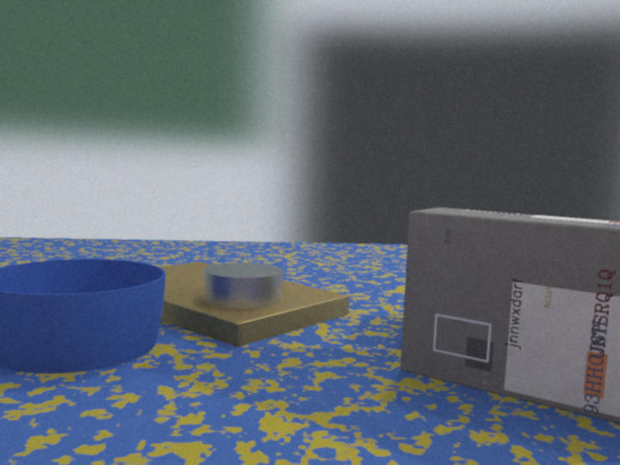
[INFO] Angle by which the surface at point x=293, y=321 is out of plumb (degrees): 0°
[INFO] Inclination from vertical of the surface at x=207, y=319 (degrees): 1°
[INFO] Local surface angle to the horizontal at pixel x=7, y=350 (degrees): 79°
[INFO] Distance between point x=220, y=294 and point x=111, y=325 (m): 0.08 m
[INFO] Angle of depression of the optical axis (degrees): 7°
